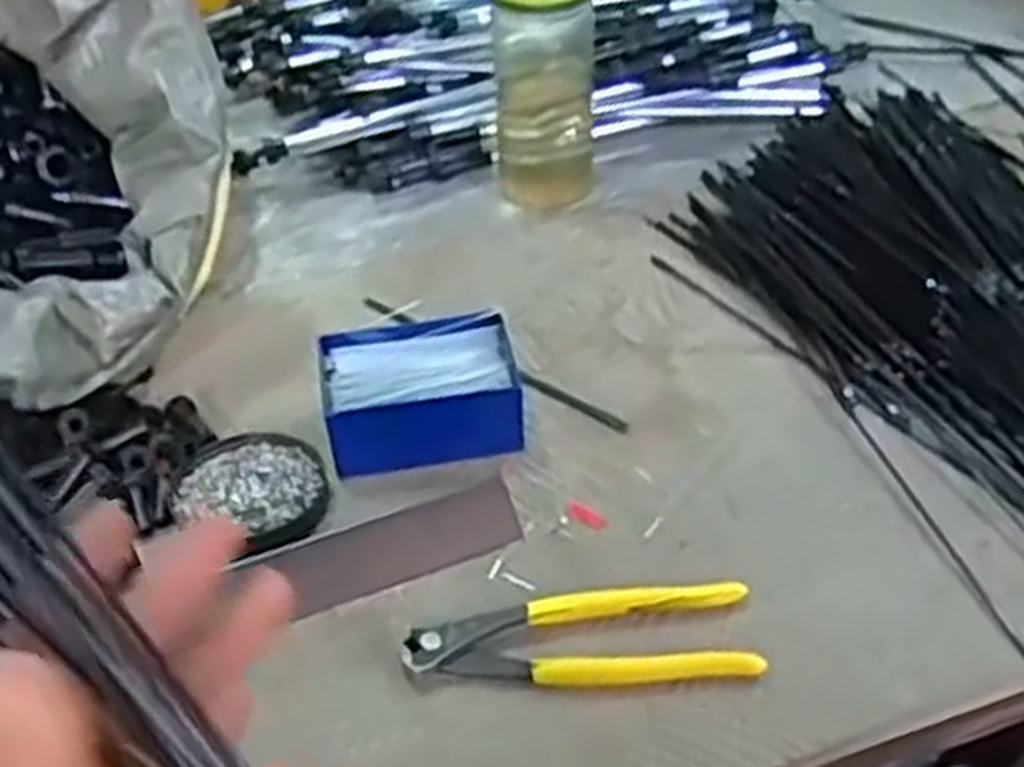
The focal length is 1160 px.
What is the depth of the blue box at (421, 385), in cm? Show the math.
Edge pixels: (322, 409), (522, 381)
True size across the view ≈ 11.4 cm
Size in the image = √((522 − 322)² + (409 − 381)²) = 202 px
Depth = focal length × true size / size in the image = 1160 × 11.4 / 202 = 65.5 cm
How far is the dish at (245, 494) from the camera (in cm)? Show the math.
Edge pixels: (174, 493), (332, 493)
True size across the view ≈ 8.7 cm
Size in the image = 332 − 174 = 158 px
Depth = focal length × true size / size in the image = 1160 × 8.7 / 158 = 63.9 cm
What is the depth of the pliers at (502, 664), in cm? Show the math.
Edge pixels: (407, 673), (761, 655)
True size across the view ≈ 16.6 cm
Size in the image = √((761 − 407)² + (673 − 655)²) = 354 px
Depth = focal length × true size / size in the image = 1160 × 16.6 / 354 = 54.4 cm
